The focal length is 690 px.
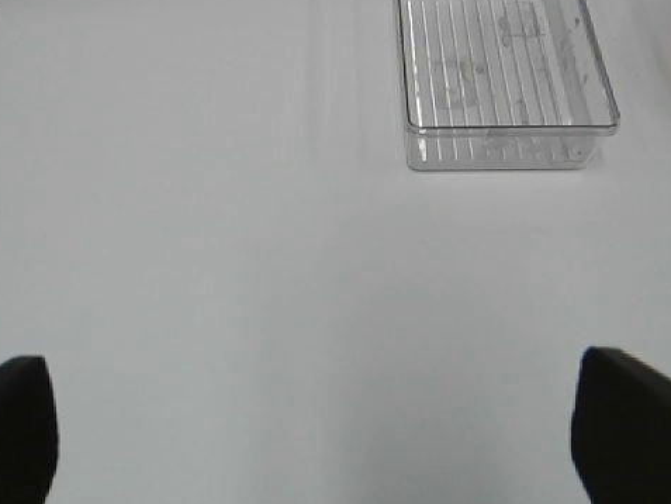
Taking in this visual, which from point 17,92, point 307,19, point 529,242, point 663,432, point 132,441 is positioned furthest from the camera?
point 307,19

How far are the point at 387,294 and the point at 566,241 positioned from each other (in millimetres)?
122

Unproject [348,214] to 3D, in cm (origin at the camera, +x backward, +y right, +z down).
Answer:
(-45.8, 0.8, -2.5)

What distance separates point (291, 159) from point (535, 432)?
0.232 meters

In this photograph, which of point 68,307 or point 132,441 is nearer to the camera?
point 132,441

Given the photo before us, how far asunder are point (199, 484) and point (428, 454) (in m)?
0.122

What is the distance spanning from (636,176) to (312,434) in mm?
278

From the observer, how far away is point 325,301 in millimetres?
425

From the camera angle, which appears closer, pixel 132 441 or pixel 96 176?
pixel 132 441

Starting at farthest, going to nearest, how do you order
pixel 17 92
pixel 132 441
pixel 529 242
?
1. pixel 17 92
2. pixel 529 242
3. pixel 132 441

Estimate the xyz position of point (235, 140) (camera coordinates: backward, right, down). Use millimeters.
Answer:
(-488, -71, -80)

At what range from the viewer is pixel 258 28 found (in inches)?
21.42

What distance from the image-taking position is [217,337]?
41.3 cm

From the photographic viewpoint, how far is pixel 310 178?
1.551ft

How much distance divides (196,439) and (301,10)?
0.347m

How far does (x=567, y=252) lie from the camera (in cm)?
44.6

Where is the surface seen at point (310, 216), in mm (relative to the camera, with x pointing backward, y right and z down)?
(-457, -17, -24)

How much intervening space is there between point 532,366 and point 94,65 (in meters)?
0.380

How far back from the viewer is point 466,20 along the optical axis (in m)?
0.552

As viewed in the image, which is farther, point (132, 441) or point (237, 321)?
point (237, 321)

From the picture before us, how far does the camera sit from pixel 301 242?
0.446m

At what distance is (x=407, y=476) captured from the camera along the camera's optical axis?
37.4 centimetres

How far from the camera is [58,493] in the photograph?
1.206 feet
